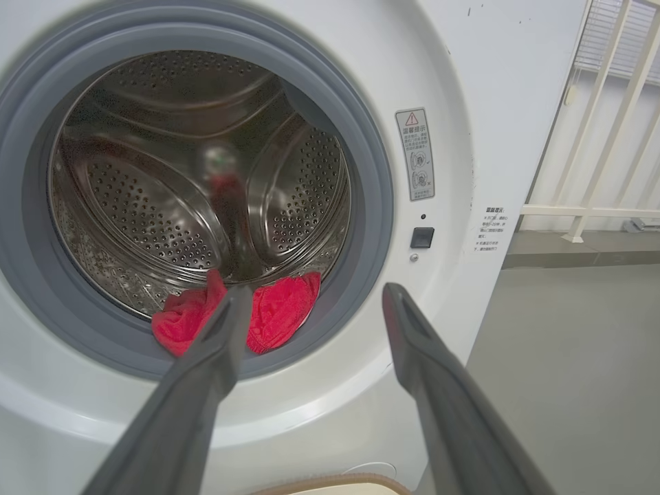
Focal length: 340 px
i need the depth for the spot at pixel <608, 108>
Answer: 136.5 cm
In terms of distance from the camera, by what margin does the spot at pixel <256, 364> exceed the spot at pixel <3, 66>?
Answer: 13.4 cm
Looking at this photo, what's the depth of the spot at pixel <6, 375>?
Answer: 28.0 cm
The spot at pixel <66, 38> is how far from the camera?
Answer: 20.0 cm
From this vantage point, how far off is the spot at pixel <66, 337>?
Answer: 27.9 cm
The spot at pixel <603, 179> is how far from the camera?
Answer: 145.8 cm
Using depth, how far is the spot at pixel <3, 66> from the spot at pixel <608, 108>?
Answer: 181.6 cm
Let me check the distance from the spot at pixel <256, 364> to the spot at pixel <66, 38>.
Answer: 29.8 cm
